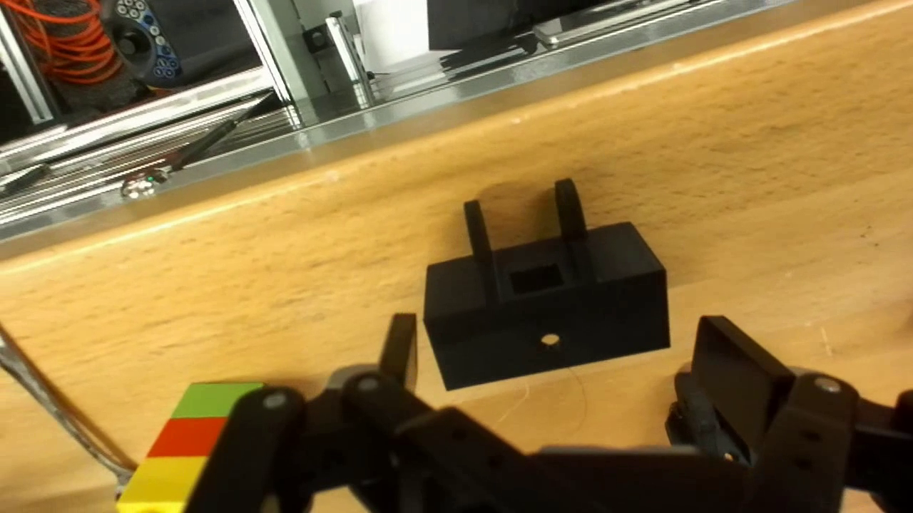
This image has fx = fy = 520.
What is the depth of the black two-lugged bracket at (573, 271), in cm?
15.9
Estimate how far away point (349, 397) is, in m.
0.111
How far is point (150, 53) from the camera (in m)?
0.962
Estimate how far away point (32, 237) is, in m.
0.211
